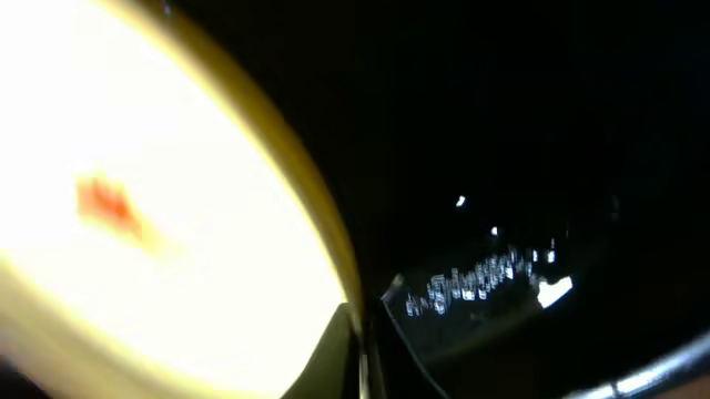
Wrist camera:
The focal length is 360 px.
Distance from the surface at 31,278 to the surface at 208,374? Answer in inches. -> 3.9
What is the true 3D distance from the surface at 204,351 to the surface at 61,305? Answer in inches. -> 3.4
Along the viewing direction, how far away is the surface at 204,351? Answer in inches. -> 6.0
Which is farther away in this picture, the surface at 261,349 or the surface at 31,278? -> surface at 31,278
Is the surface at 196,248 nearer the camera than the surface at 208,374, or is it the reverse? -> surface at 196,248
